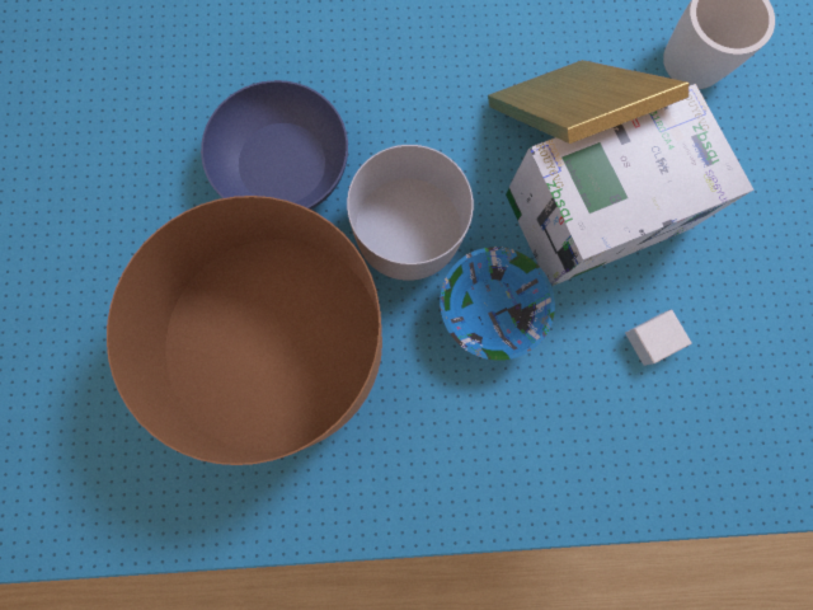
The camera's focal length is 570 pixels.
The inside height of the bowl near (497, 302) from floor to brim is 2.7 centimeters.
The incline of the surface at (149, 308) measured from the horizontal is 90 degrees.
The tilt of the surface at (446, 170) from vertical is 2 degrees.
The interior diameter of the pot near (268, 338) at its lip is 18.0 centimeters.
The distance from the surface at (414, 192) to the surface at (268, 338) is 17.9 centimeters.
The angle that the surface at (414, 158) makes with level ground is 88 degrees.
